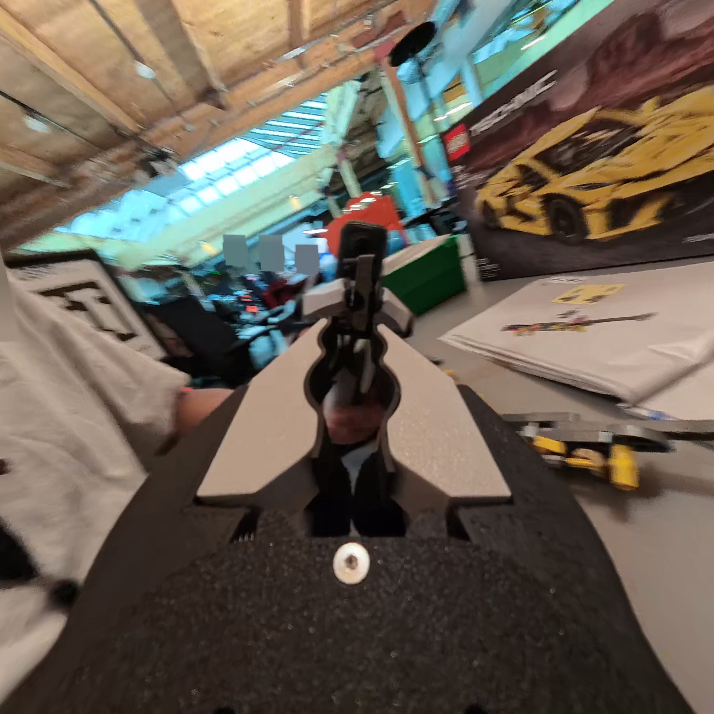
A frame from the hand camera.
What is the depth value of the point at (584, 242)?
I'd estimate 40.6 centimeters.
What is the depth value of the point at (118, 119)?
I'd estimate 349.0 centimeters.
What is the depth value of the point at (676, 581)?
I'd estimate 13.1 centimeters.
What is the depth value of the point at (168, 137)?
I'd estimate 421.3 centimeters.
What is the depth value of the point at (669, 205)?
I'd estimate 32.4 centimeters.
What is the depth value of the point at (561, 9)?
I'd estimate 353.3 centimeters.
